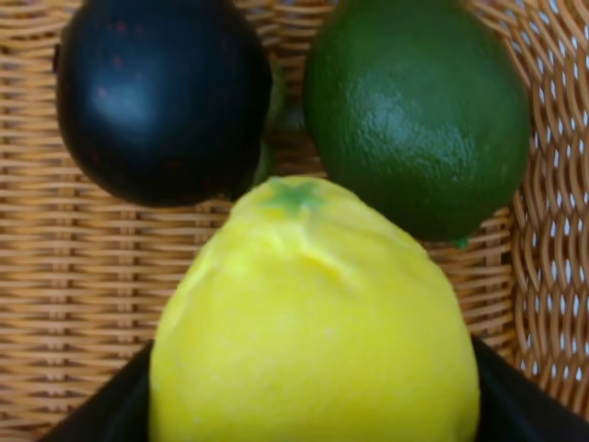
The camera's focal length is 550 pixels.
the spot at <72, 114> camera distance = 16cm
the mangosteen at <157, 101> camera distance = 15cm
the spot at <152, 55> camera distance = 15cm
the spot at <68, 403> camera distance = 10cm
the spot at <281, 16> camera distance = 22cm
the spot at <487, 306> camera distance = 21cm
